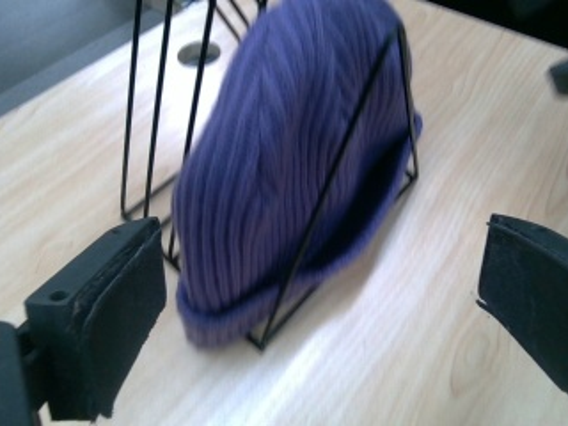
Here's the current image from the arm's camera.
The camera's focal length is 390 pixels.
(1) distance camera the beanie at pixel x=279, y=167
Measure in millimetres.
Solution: 172
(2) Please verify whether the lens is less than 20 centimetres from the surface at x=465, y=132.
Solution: No
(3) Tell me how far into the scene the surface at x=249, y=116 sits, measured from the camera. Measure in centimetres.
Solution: 15.9
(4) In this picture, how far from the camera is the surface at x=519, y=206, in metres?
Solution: 0.307
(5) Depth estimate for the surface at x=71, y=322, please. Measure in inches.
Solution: 2.4
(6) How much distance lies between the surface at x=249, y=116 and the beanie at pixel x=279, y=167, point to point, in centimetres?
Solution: 2.7
